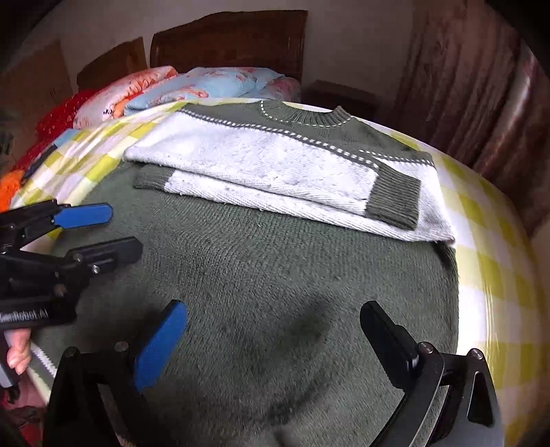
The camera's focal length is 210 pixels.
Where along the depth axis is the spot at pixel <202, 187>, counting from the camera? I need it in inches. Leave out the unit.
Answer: 7.1
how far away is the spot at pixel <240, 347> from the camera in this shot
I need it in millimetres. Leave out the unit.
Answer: 118
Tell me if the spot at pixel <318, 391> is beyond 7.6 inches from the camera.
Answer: nope
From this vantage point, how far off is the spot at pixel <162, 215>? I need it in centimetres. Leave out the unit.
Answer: 17.4
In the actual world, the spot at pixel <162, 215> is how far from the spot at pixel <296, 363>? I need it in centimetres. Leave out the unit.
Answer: 16.3
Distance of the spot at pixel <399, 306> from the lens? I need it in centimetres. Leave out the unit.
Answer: 13.0
